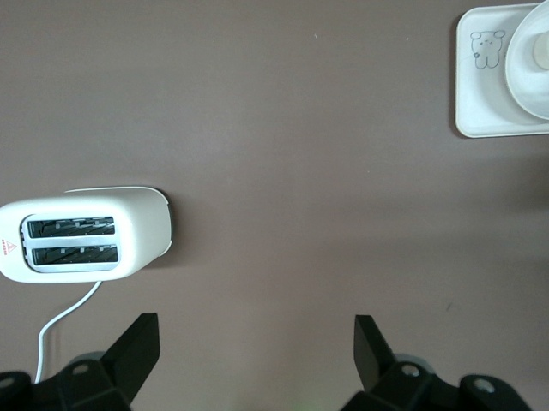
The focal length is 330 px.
Would you say the toaster lies more than 46 inches from where the camera is? Answer 'null' if you can't see it. -> no
Depth of the surface at (x=462, y=180) from the viewer? A rough figure will do. Don't use digits. -> twenty-four inches
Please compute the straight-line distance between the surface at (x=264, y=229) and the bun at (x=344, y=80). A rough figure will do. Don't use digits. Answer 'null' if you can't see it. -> null
